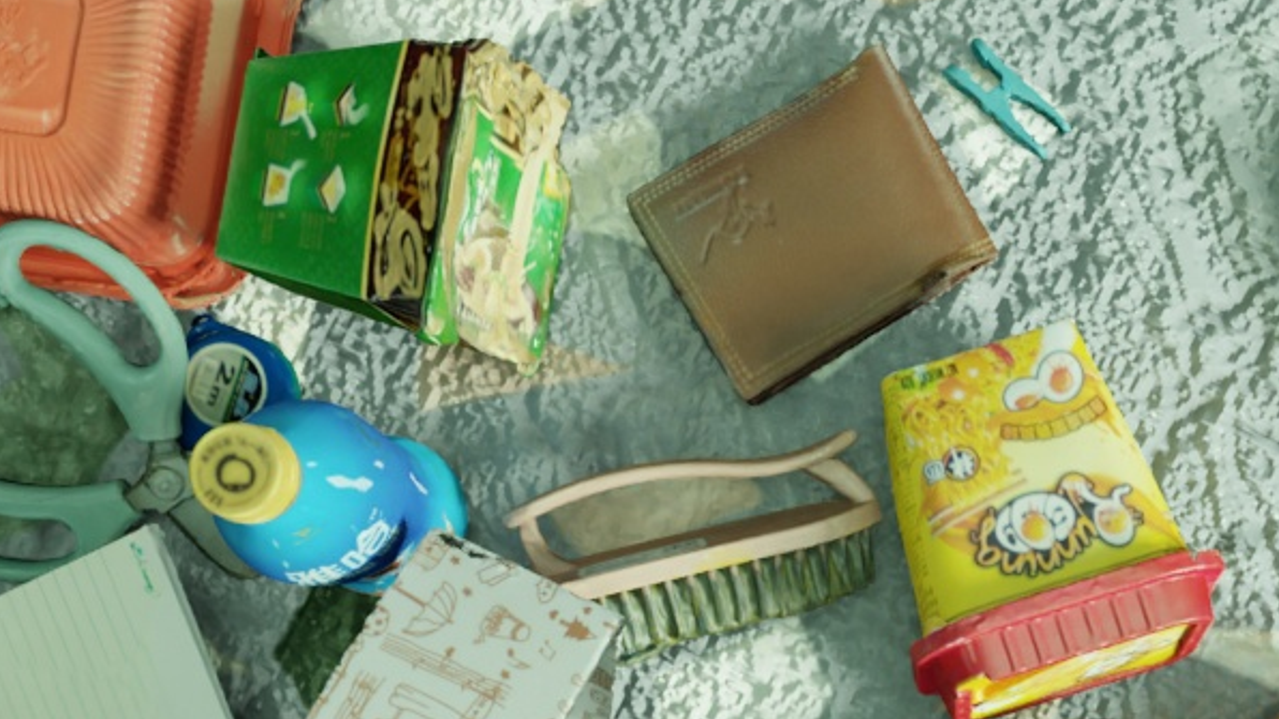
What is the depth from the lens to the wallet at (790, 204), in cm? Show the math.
Edges: (682, 303), (941, 148)
True size across the view: about 12.1 cm
Apparent size = sqrt((941 - 682)^2 + (303 - 148)^2) = 302 px
Focal length: about 1970 px
Depth = focal length * true size / apparent size = 1970 * 12.1 / 302 = 78.9 cm
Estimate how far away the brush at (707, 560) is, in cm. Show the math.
Edges: (544, 577), (874, 491)
True size across the view: about 13.3 cm
Apparent size = sqrt((874 - 544)^2 + (577 - 491)^2) = 341 px
Depth = focal length * true size / apparent size = 1970 * 13.3 / 341 = 76.8 cm
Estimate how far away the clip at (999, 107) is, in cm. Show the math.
Edges: (948, 65), (1048, 158)
True size across the view: about 5.5 cm
Apparent size = sqrt((1048 - 948)^2 + (158 - 65)^2) = 137 px
Depth = focal length * true size / apparent size = 1970 * 5.5 / 137 = 79.1 cm
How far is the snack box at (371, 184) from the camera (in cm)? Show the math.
Edges: (222, 199), (570, 199)
True size across the view: about 13.6 cm
Apparent size = 570 - 222 = 348 px
Depth = focal length * true size / apparent size = 1970 * 13.6 / 348 = 77.0 cm
